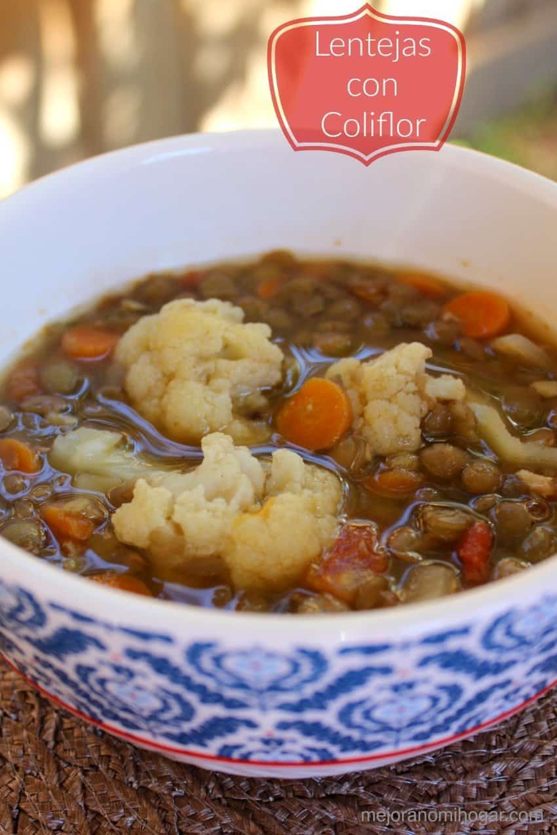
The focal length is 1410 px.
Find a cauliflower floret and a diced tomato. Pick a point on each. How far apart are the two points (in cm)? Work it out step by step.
Cauliflower floret: pixel (236, 515), depth ~ 29.0 cm
Diced tomato: pixel (348, 562), depth ~ 29.4 cm
Difference in the image plane ~ 2.5 cm
Depth difference = 29.4 - 29.0 = 0.4 cm
Distance = sqrt(difference in the image plane**2 + depth difference**2) = sqrt(2.5**2 + 0.4**2) = 2.5 cm
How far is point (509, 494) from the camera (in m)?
0.314
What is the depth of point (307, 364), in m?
0.356
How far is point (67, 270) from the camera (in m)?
0.369
